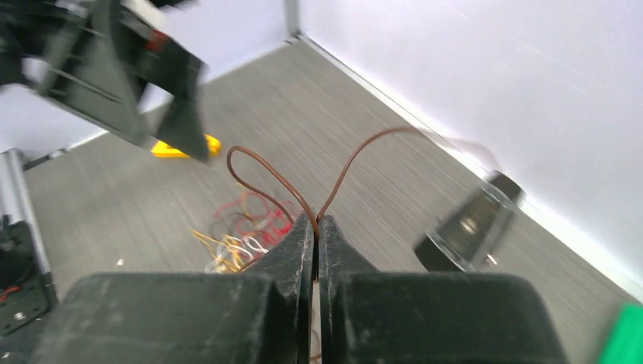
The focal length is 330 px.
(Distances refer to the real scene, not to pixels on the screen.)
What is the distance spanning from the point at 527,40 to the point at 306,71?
488 millimetres

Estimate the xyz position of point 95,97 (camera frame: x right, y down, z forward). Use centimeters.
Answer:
(-17.3, -6.5, 24.7)

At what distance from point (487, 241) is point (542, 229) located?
219 millimetres

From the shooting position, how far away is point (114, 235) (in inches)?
22.84

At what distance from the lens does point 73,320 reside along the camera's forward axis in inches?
1.24

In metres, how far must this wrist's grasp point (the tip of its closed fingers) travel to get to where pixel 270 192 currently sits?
0.479

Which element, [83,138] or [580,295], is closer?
[580,295]

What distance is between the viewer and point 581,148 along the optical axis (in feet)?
1.543

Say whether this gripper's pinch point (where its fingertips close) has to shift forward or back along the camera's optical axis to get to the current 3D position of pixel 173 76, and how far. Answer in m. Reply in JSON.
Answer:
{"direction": "forward", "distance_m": 0.184}

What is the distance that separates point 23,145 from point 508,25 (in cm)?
96.7

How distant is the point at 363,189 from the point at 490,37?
0.317 m

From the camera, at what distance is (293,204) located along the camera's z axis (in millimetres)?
602

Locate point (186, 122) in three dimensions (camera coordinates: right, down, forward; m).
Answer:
(-0.140, -0.062, 0.336)

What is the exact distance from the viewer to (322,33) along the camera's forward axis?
84.8 centimetres

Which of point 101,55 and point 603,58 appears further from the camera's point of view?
point 603,58

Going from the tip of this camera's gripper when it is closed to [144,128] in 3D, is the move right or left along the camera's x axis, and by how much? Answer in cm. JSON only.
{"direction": "left", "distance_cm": 13.5}

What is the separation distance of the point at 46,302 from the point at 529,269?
2.507ft

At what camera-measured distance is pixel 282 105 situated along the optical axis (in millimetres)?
747

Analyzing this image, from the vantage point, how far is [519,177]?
586mm

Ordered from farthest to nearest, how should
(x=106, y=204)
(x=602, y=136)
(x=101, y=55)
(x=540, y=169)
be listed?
(x=106, y=204), (x=540, y=169), (x=602, y=136), (x=101, y=55)

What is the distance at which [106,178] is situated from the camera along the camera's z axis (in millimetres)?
650

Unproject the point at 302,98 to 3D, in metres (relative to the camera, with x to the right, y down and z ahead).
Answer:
(-0.049, -0.195, 0.756)

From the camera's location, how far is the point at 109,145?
2.294 ft

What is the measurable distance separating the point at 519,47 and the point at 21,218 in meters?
0.892

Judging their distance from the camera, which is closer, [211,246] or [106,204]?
[211,246]

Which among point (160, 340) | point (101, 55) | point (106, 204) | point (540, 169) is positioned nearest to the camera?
point (160, 340)

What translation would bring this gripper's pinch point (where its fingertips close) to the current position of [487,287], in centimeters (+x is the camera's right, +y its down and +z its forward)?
(2.0, -0.6, -11.6)
